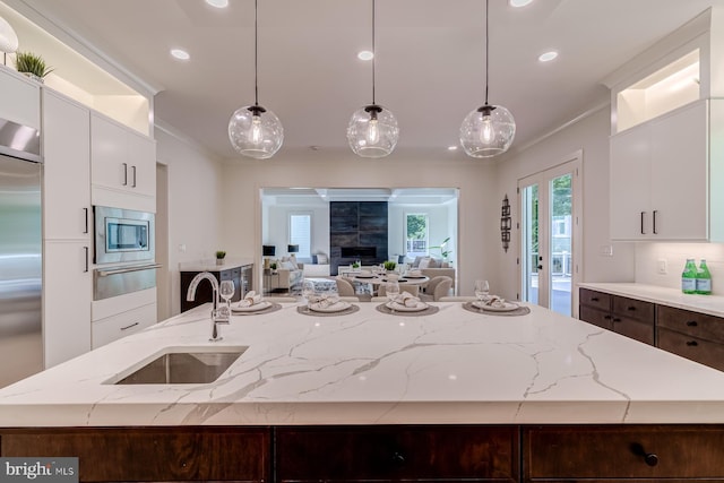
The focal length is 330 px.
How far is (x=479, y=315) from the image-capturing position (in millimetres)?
1752

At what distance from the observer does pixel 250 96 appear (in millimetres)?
3344

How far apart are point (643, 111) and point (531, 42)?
1387 mm

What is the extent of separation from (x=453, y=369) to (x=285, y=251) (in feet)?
37.2

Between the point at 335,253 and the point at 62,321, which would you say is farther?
the point at 335,253

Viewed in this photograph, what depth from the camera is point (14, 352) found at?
1753 mm

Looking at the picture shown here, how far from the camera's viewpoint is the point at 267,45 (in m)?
2.44

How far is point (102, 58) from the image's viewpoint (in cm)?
247

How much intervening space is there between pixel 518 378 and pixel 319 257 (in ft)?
35.5

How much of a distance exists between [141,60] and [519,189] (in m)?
5.02

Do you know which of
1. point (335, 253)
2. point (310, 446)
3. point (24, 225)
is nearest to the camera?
point (310, 446)

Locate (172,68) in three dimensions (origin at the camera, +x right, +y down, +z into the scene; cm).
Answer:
(-159, -146, 279)

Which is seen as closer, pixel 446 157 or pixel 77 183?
pixel 77 183

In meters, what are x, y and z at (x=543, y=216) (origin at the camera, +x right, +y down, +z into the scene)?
(2.48, -0.34, 4.53)

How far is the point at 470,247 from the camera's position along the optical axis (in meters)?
6.16

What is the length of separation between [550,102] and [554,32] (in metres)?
1.39

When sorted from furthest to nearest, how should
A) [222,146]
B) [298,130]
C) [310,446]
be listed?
[222,146] → [298,130] → [310,446]

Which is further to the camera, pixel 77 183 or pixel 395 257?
pixel 395 257

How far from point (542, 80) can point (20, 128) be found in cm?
380

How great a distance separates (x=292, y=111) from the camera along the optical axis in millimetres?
3713

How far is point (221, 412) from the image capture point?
834 mm

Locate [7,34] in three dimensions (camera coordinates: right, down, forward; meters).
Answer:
(-1.61, -0.94, 1.51)

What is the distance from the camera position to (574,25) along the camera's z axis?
2223 mm
